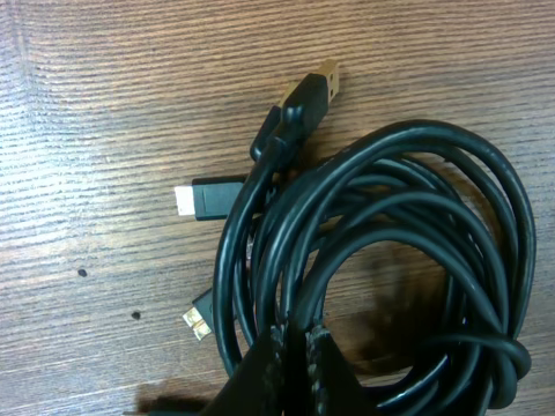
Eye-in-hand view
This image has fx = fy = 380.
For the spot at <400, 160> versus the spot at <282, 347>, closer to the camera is the spot at <282, 347>.
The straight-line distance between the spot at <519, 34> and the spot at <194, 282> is 6.3 in.
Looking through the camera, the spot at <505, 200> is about 5.1 in away.
